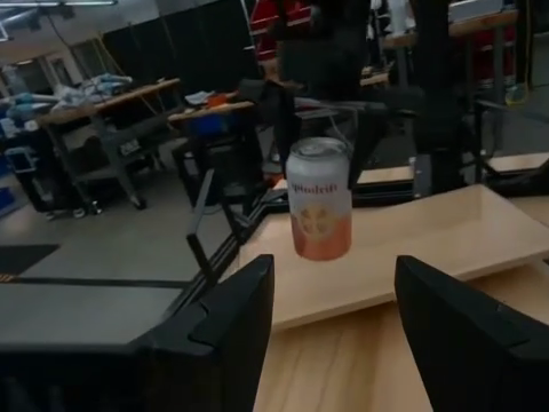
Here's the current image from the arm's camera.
How far into the scene is the pale peach can at [318, 161], counting from the camera (cm)? -> 35.1
